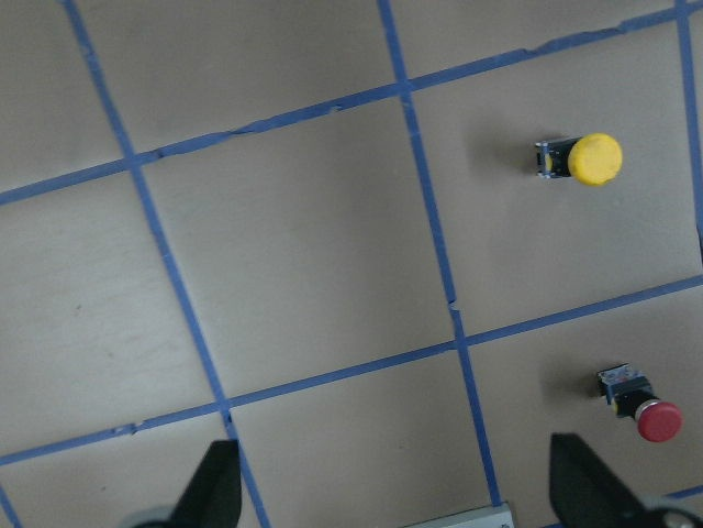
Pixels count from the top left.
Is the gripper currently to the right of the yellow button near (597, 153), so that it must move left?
No
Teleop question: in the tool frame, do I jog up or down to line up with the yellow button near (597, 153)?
Move the gripper up.
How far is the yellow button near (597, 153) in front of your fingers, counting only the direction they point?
8.8in ahead.
